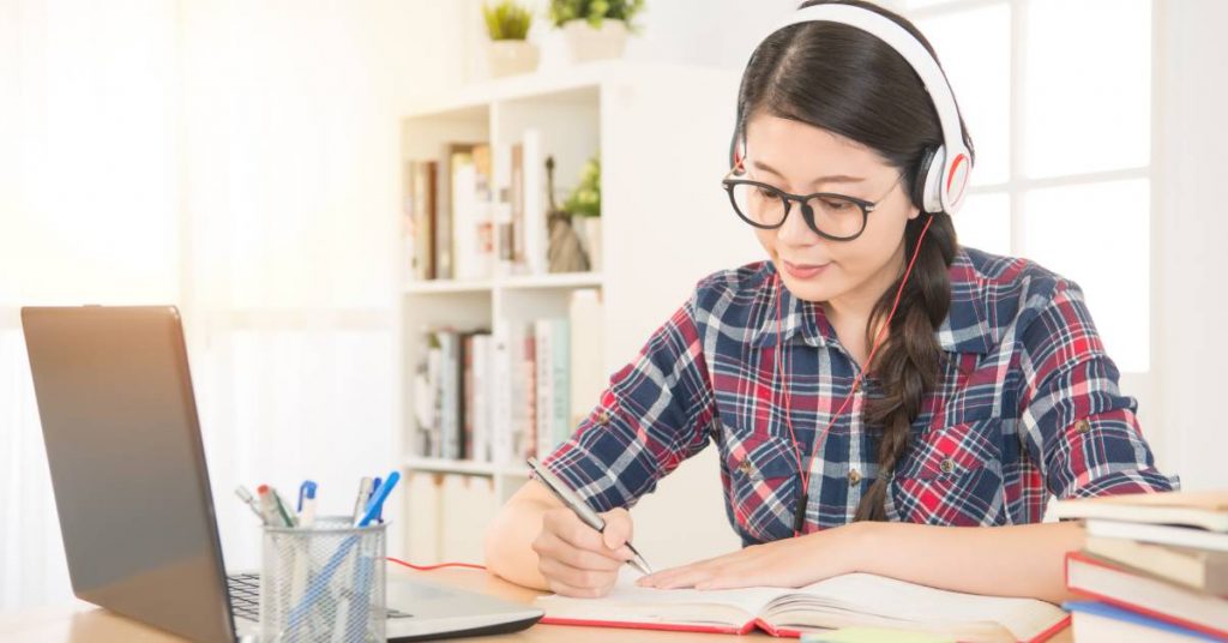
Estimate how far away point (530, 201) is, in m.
2.924
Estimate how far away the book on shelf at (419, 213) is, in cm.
320.5
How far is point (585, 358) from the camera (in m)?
2.812
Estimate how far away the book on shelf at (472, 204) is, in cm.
308.6
